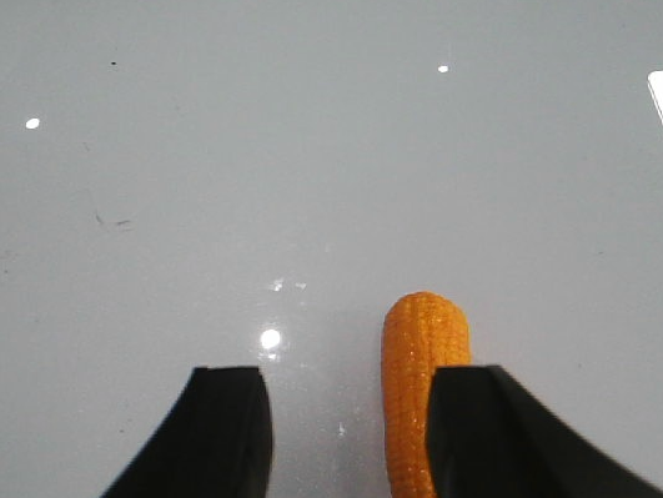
I need to know if the spot at pixel x=250, y=69 is closer than 30 centimetres to the camera.
=> no
From the camera's point of view, is the spot at pixel x=634, y=270 or the spot at pixel x=651, y=467 farther away?
=> the spot at pixel x=634, y=270
As seen in the photo, which lies farther from the camera: the spot at pixel x=495, y=255 or the spot at pixel x=438, y=69?
=> the spot at pixel x=438, y=69
How far into the scene is the spot at pixel x=511, y=492, counting from the camera, in cm?
=> about 8.3 centimetres
Between the spot at pixel x=511, y=492 and the spot at pixel x=651, y=467, what's the distance, in cm?
=> about 28.9 centimetres
